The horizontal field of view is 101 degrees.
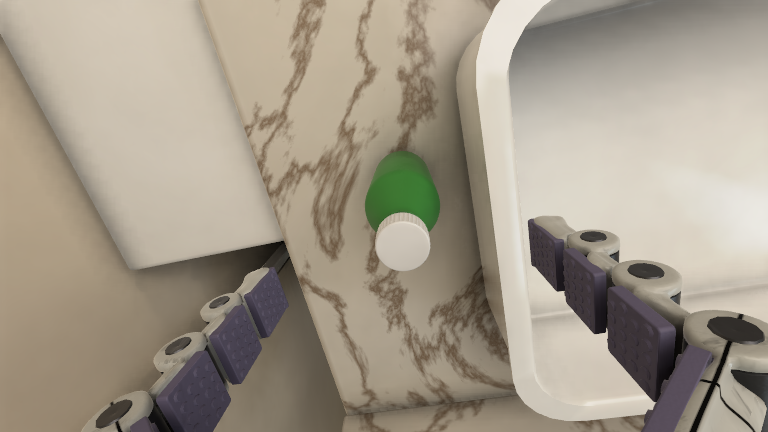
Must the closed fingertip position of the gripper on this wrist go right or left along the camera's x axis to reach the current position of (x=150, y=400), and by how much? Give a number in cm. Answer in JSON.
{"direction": "left", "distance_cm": 7.0}

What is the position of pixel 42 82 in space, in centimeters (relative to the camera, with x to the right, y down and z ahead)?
(-38.3, -15.0, 35.6)

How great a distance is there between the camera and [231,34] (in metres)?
0.312

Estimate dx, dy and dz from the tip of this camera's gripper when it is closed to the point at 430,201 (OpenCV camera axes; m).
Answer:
(0.026, -0.033, 0.081)

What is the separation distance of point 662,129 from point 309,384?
0.768 m

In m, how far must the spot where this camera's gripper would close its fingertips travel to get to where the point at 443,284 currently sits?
0.262

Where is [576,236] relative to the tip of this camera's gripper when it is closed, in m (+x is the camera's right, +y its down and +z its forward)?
(0.061, -0.015, -0.036)

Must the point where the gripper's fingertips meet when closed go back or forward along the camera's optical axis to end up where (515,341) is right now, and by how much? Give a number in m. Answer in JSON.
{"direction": "forward", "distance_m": 0.112}

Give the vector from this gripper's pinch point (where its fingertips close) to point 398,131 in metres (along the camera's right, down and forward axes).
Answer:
(0.008, -0.112, 0.187)

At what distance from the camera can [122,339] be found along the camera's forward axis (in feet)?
1.330

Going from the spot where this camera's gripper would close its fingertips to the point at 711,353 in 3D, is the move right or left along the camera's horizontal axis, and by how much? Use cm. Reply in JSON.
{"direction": "right", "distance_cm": 5.6}

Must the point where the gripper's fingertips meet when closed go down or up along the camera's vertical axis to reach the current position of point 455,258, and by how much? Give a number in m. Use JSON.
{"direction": "down", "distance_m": 0.028}

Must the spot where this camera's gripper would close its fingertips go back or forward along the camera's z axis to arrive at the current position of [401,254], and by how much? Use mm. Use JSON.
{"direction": "forward", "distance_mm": 35}

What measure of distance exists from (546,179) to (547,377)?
19.4 centimetres

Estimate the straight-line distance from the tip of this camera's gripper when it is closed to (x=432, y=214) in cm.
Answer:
9.0

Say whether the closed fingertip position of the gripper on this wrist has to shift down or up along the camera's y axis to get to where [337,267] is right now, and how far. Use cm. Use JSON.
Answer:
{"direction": "down", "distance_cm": 4.1}

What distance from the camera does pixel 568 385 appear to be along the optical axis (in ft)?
0.972

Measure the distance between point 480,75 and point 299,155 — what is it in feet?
0.712

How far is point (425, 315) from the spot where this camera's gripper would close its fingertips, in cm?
28.7

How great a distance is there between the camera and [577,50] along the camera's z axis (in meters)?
0.290
